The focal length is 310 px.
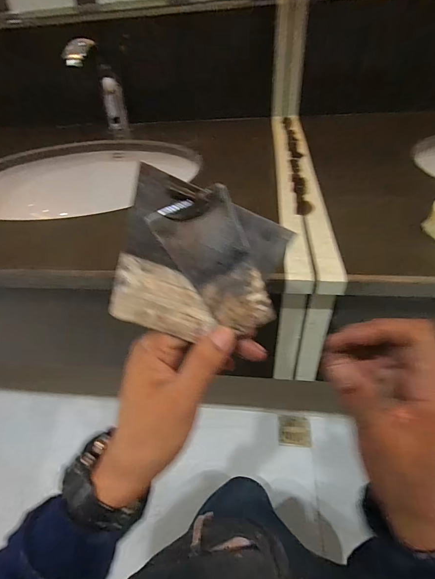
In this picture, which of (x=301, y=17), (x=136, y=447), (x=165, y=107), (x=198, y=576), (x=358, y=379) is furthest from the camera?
(x=165, y=107)

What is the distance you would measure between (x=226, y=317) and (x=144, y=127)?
0.727 m

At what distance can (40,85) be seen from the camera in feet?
3.570

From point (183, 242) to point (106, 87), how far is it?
0.653 metres

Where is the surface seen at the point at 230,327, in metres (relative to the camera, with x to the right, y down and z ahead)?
(0.009, 0.027, 0.220)

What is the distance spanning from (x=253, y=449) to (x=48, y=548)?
791 millimetres

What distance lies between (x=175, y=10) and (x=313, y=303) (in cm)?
71.6

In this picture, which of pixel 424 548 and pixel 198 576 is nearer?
pixel 424 548

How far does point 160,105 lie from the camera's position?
2.550ft

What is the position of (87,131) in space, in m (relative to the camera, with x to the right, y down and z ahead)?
(-0.514, -0.623, 1.233)

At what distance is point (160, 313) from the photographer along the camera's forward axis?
0.709 ft

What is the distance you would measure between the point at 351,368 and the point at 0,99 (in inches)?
54.39

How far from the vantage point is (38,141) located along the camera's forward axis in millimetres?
1196

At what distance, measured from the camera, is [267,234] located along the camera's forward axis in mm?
215

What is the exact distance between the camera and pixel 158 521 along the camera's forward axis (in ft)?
2.765

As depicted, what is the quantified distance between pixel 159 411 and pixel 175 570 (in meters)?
0.299

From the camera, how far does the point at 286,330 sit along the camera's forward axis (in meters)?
0.376

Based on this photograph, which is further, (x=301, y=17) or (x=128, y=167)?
(x=128, y=167)

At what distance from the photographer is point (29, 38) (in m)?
0.992

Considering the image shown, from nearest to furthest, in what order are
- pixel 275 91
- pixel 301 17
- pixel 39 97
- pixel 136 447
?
pixel 136 447 < pixel 301 17 < pixel 275 91 < pixel 39 97

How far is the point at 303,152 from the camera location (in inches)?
21.41

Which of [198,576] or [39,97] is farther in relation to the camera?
[39,97]

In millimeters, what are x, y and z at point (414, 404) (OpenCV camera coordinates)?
(122, 72, 193)
